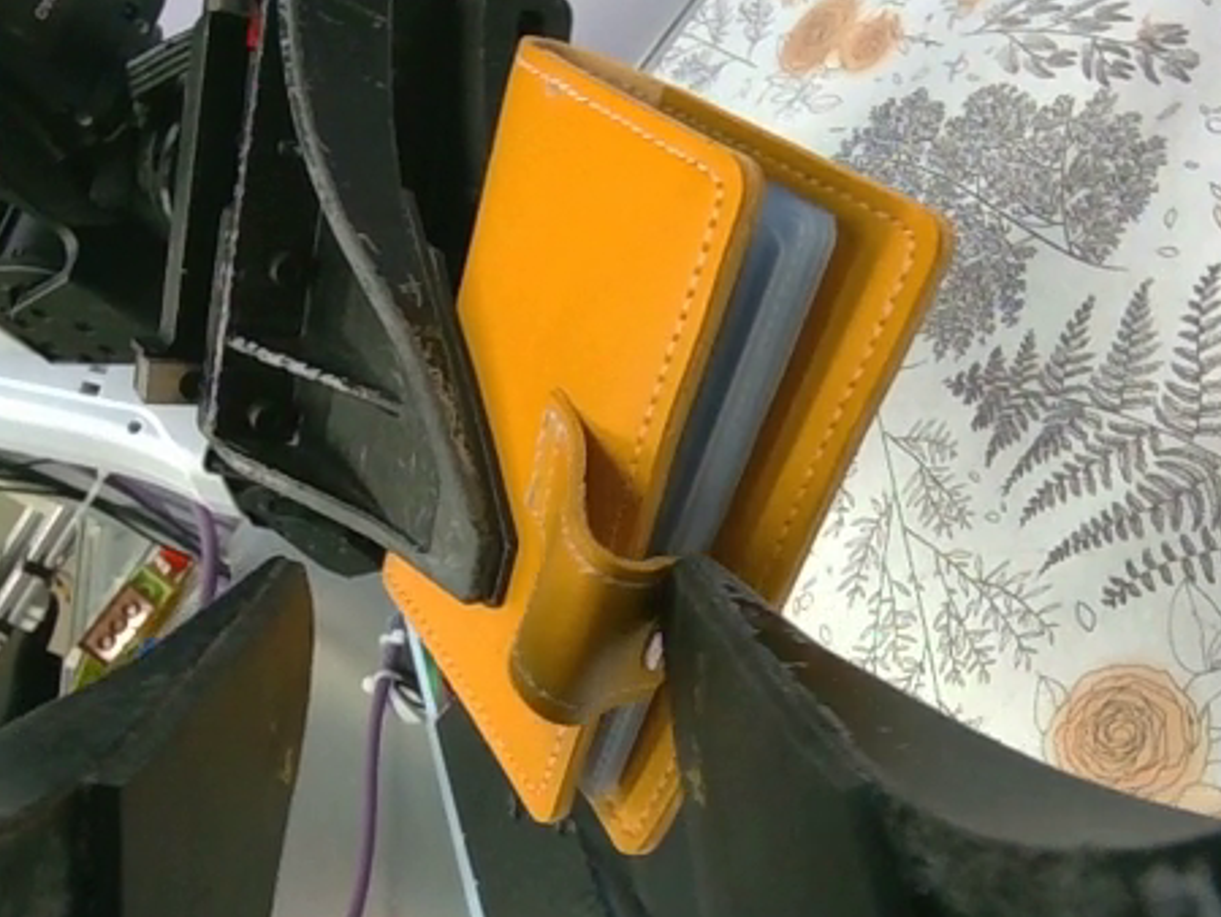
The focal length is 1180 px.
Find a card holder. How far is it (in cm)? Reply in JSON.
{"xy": [628, 169], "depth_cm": 15.4}
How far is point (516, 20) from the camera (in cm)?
23.3
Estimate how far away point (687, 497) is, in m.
0.153
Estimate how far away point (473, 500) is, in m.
0.186
